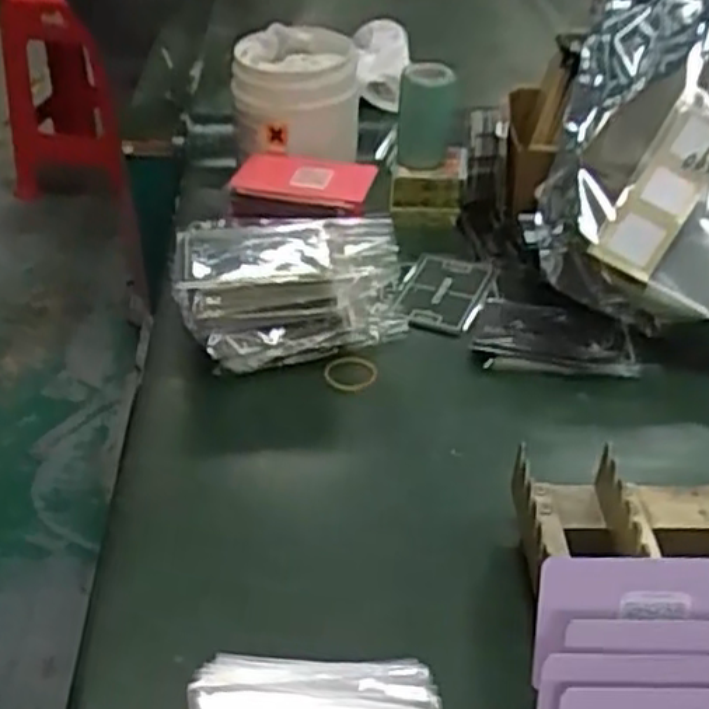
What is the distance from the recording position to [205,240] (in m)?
0.561

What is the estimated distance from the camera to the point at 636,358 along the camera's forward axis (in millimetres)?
562

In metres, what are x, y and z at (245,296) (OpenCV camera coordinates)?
(-0.065, -0.031, 0.532)

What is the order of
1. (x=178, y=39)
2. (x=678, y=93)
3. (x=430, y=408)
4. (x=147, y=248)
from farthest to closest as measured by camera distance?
(x=178, y=39) → (x=147, y=248) → (x=678, y=93) → (x=430, y=408)

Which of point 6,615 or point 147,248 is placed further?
point 6,615

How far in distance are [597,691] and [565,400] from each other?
0.957 ft

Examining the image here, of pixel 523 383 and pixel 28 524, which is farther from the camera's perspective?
pixel 28 524

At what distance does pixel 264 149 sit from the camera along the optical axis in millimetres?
709

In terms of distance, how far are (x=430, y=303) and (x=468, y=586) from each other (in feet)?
0.818

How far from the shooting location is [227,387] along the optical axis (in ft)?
1.809

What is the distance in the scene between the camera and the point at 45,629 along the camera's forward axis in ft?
4.219

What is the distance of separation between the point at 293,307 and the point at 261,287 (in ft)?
0.077

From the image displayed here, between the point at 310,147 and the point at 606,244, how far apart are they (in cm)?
24.2

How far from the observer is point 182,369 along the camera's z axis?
557mm

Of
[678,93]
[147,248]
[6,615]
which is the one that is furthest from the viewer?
[6,615]

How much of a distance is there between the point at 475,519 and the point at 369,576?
6.6 cm

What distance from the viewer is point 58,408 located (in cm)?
168.0

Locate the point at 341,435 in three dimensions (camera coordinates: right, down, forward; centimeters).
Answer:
(-0.8, 4.9, 51.5)

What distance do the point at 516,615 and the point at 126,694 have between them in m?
0.185

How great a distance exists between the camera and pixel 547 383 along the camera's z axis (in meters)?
0.561

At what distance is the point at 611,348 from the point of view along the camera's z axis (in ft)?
1.864

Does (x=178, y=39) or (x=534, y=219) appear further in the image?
(x=178, y=39)

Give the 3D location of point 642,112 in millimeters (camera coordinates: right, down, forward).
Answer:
(172, -140, 593)
